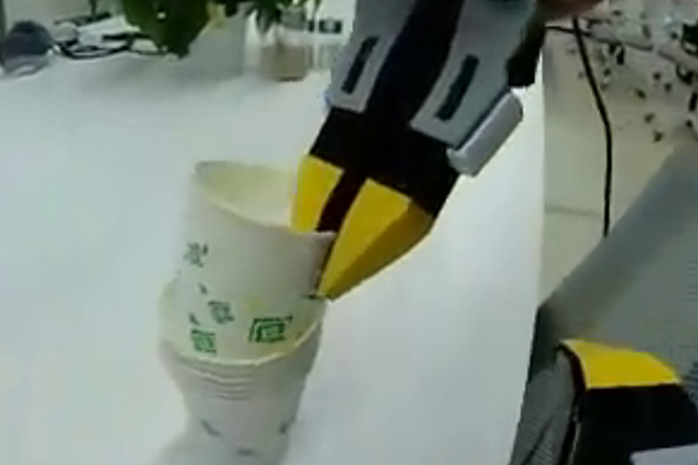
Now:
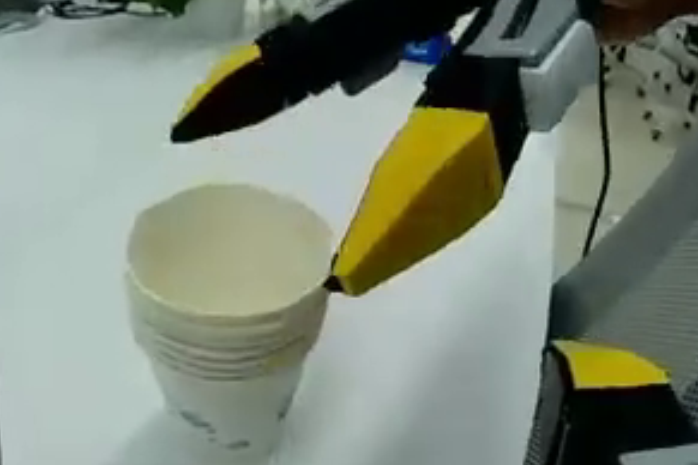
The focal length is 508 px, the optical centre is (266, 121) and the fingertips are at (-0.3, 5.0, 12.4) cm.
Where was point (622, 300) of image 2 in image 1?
[600, 315]
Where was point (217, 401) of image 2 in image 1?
[226, 413]
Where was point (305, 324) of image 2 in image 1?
[305, 343]
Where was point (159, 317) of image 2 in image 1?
[179, 344]
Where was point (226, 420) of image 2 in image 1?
[234, 430]
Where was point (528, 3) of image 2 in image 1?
[466, 75]
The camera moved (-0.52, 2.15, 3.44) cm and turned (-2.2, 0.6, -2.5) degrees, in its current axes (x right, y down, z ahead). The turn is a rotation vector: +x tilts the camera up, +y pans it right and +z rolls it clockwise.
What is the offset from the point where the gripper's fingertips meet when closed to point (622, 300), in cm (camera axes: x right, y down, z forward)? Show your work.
In image 1: (600, 315)
Lens distortion: too large to triangulate
Depth by eye ≈ 25.0 cm
Right of the camera ≈ 22.7 cm
Down from the camera ≈ 11.5 cm
From the fingertips = (right, down, depth) - fingertips = (22.7, 11.5, 25.0) - (-0.3, 5.0, 12.4) = (23.0, 6.5, 12.6) cm
Would closing now pinch that exact spot? no
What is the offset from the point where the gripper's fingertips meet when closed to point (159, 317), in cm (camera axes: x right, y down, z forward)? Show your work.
In image 1: (179, 344)
Lens distortion: too large to triangulate
Depth by eye ≈ 15.0 cm
Right of the camera ≈ -3.4 cm
Down from the camera ≈ 6.2 cm
From the fingertips = (right, down, depth) - fingertips = (-3.4, 6.2, 15.0) - (-0.3, 5.0, 12.4) = (-3.1, 1.2, 2.6) cm
Would closing now pinch that exact spot? no
